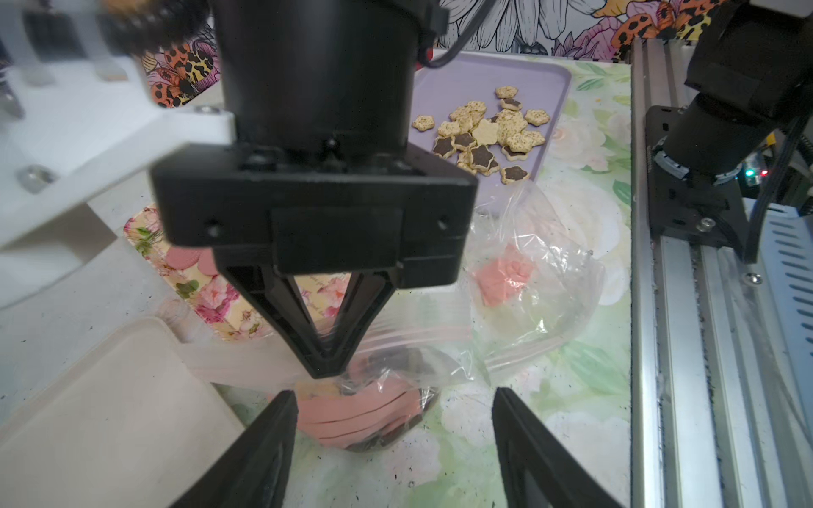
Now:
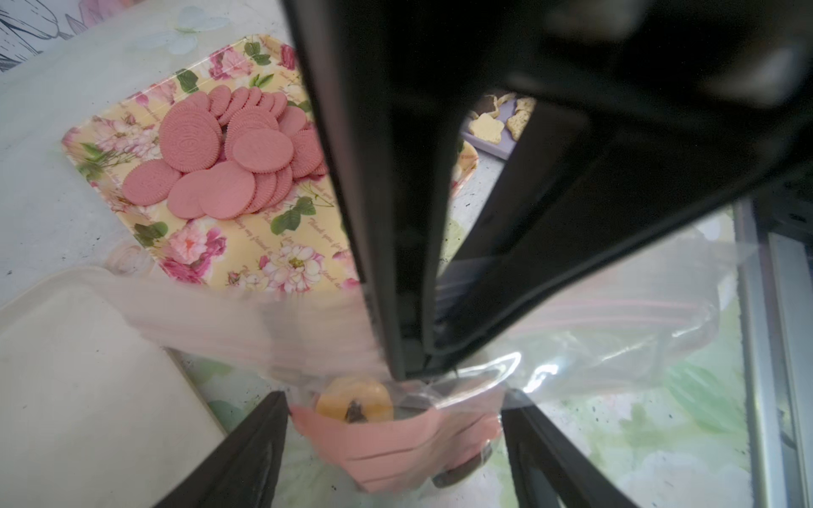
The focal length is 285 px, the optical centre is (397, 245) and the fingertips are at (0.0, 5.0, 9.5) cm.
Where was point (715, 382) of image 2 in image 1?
[607, 358]
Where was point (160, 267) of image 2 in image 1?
[195, 312]
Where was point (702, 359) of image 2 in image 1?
[598, 341]
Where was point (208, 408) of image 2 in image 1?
[231, 409]
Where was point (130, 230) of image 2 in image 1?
[173, 288]
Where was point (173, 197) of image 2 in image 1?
[202, 260]
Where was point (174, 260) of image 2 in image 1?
[204, 306]
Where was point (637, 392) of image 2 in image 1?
[545, 370]
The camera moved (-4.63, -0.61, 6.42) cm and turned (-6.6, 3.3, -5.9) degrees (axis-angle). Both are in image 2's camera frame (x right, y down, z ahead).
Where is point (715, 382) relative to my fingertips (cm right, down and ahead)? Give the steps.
Same point in image 1: (607, 358)
Lens distortion: small
With the camera's turn undone = (607, 358) rotated by (6.6, -3.3, 5.9) degrees = (565, 336)
Disparity in x = 565 - 715 = -150 px
Pixels from centre = 565 - 397 = 168 px
Depth = (focal length × move right - pixels from centre × move ahead) / disparity = (285 × (-4.63) - 168 × 6.42) / (-150) = (-1319.55 - 1078.56) / (-150) = -2398.11 / (-150) = 16.0 cm
Right of the camera ≈ 17.9 cm
Down from the camera ≈ 7.2 cm
Offset = (right, down, depth) - fingertips = (17.9, 7.2, 16.0) - (0.0, 5.0, 9.5) = (17.9, 2.2, 6.5) cm
Between the fingers? no
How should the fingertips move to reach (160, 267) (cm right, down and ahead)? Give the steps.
Same point in image 1: (195, 312)
Lens distortion: small
With the camera's turn undone = (195, 312) rotated by (6.6, -3.3, 5.9) degrees = (169, 258)
Disparity in x = 169 - 160 = 9 px, too small to triangulate
Depth by eye ≈ 18.1 cm
Right of the camera = (x - centre x) × depth / focal length = (160 - 397) × 18.1 / 285 = -15.1 cm
Down from the camera = (y - centre y) × depth / focal length = (267 - 245) × 18.1 / 285 = 1.4 cm
Offset = (right, down, depth) - fingertips = (-15.1, 1.4, 18.1) - (0.0, 5.0, 9.5) = (-15.1, -3.6, 8.6) cm
Between the fingers? no
